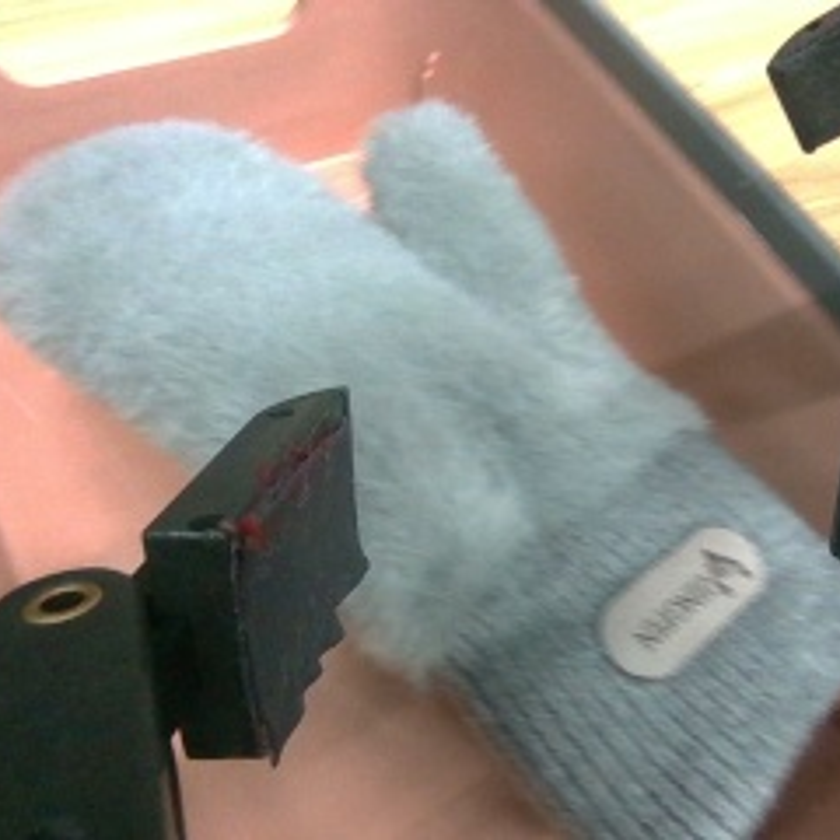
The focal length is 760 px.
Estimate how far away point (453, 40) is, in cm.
24.1
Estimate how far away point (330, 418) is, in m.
0.09
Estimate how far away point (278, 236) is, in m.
0.16
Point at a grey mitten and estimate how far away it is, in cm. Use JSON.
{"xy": [603, 586], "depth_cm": 14.1}
